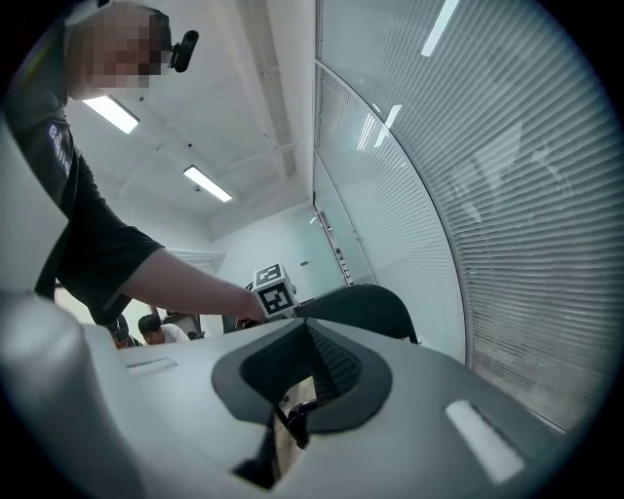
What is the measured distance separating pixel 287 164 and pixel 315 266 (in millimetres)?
2724

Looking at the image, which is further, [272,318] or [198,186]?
[198,186]

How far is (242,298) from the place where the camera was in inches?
10.59

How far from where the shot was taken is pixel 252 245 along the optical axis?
12.405ft

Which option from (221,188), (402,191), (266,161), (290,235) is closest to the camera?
(402,191)

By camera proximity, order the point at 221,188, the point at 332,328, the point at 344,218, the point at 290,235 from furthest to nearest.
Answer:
1. the point at 290,235
2. the point at 221,188
3. the point at 344,218
4. the point at 332,328

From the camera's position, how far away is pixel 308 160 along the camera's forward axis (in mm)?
2358

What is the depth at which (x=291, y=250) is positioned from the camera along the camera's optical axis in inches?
148.51

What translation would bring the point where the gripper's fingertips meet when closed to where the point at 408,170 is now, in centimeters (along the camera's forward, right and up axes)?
(51.4, 49.2, 44.3)

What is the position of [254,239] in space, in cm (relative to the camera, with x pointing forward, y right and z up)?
(379.3, -153.5, 20.2)

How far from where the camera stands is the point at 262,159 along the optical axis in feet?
9.697

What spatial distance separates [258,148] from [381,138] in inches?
112.37

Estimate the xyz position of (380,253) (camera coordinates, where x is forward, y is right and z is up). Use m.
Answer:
(1.303, 0.640, -0.066)

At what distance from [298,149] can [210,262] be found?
12.140ft

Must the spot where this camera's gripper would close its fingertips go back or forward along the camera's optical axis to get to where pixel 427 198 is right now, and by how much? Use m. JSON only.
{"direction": "forward", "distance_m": 0.463}

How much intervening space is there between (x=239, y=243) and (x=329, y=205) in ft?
8.920

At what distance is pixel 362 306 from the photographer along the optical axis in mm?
352

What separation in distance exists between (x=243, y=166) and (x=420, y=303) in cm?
379.5

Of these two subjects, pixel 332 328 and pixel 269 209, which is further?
pixel 269 209

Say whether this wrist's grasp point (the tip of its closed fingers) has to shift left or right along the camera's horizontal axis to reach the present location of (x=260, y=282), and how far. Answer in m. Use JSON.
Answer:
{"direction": "left", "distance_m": 0.091}

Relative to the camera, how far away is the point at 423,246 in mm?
726

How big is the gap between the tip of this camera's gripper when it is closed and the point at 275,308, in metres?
0.182

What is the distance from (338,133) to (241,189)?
3.291m

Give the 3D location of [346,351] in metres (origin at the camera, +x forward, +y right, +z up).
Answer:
(0.066, 0.018, -0.054)

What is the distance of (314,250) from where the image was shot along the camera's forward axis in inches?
148.53

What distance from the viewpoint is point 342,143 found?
1143 mm
